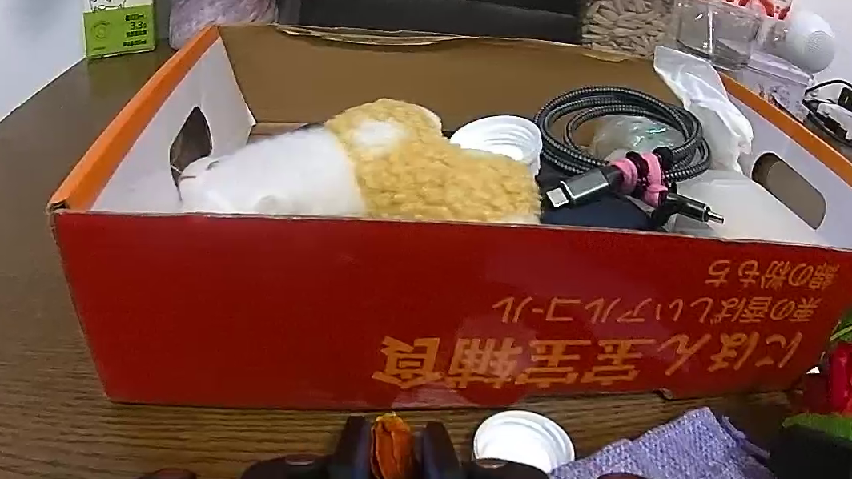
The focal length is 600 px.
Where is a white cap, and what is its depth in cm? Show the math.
Position in the image: (523, 441)
Edge pixels: (475, 431), (573, 448)
Size in the image = √((573 - 475)² + (448 - 431)²) = 99 px
True size ≈ 2.9 cm
Distance = focal length × true size / size in the image = 600 × 2.9 / 99 = 17.6 cm
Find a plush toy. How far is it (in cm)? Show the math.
Position in the image: (387, 169)
Edge pixels: (232, 153), (522, 163)
Size in the image = √((522 - 232)² + (163 - 153)²) = 290 px
True size ≈ 10.7 cm
Distance = focal length × true size / size in the image = 600 × 10.7 / 290 = 22.1 cm
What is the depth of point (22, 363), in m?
0.19
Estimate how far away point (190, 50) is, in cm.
25.7
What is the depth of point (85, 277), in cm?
14.2
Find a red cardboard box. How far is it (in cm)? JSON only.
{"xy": [323, 313], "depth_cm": 15.5}
